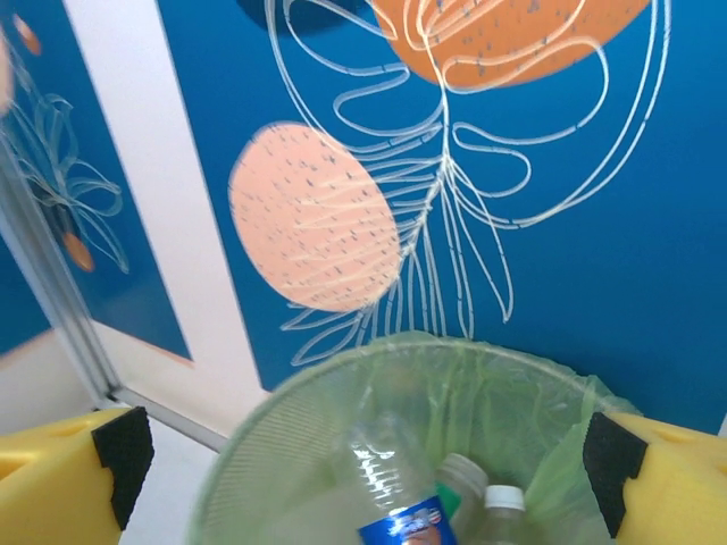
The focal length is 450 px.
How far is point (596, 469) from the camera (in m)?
0.090
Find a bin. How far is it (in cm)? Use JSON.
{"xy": [423, 344], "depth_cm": 34.2}
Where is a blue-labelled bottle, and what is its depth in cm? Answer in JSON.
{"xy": [397, 504], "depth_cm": 28.1}
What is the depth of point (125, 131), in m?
0.441
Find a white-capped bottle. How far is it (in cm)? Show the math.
Pixel: (500, 506)
Endpoints: (485, 515), (524, 515)
Size in the image = 524 - 485 = 39 px
Real size ~ 3.0 cm
Depth = focal length * real size / size in the image = 450 * 3.0 / 39 = 34.6 cm
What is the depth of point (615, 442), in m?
0.084
